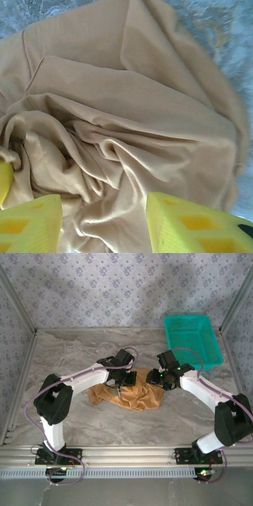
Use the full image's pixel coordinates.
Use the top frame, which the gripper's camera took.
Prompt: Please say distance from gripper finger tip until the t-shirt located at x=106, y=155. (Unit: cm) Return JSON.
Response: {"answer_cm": 6.1}

